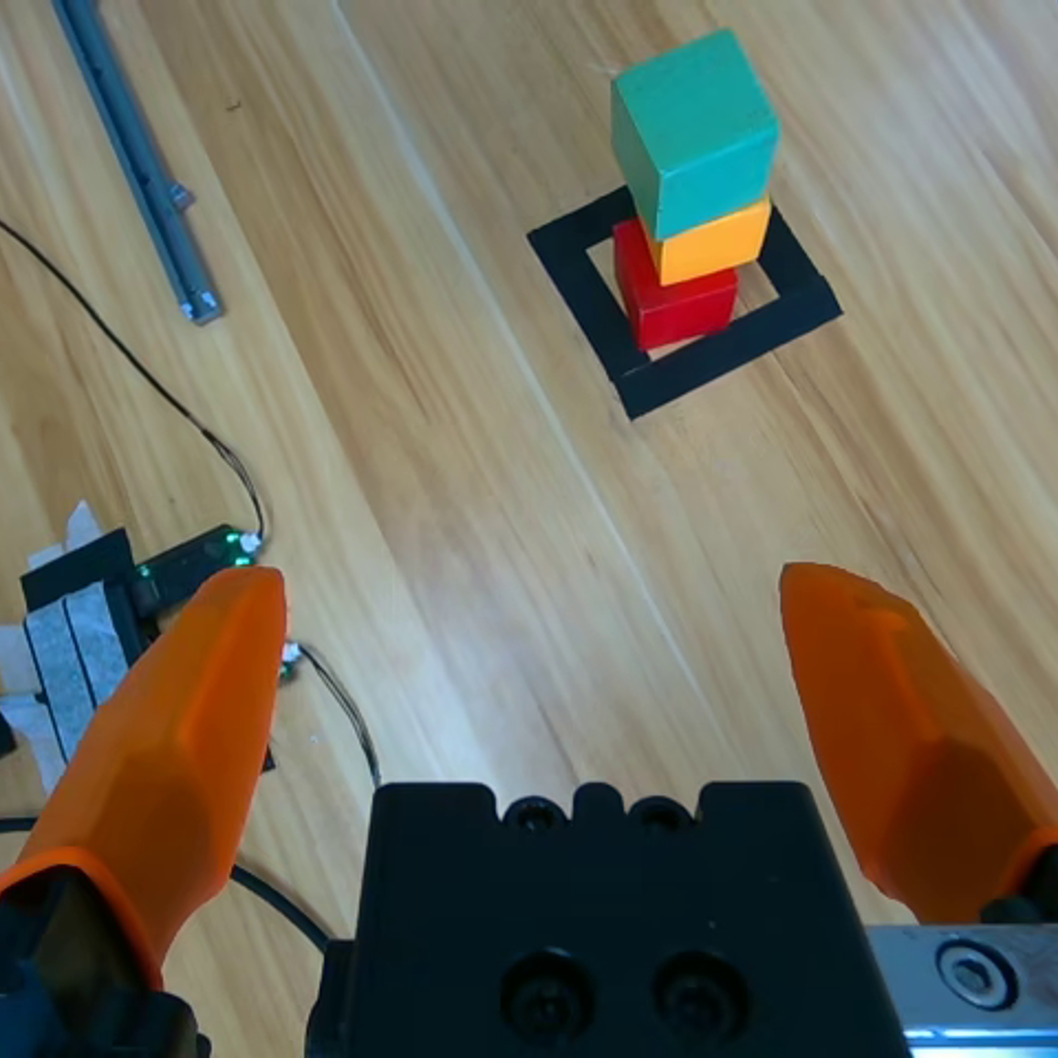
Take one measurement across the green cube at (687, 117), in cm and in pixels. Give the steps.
Physical size ≈ 5.5 cm
Edges: (661, 55), (728, 213)
Size in pixels = √((728 - 661)² + (213 - 55)²) = 172 px
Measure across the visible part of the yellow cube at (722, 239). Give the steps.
Physical size ≈ 4.3 cm
Edges: (652, 256), (766, 229)
Size in pixels = √((766 - 652)² + (256 - 229)²) = 117 px
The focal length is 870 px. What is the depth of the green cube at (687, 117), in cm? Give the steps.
Depth = focal length × physical size / size in pixels = 870 × 5.5 / 172 = 27.8 cm
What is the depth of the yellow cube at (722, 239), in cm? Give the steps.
Depth = focal length × physical size / size in pixels = 870 × 4.3 / 117 = 32.0 cm
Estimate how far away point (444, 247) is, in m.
0.401
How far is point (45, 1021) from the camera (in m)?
0.076
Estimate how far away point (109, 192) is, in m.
0.431
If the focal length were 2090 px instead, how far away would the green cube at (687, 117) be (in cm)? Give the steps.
Depth = focal length × physical size / size in pixels = 2090 × 5.5 / 172 = 66.8 cm
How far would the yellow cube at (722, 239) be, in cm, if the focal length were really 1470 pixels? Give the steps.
Depth = focal length × physical size / size in pixels = 1470 × 4.3 / 117 = 54.0 cm
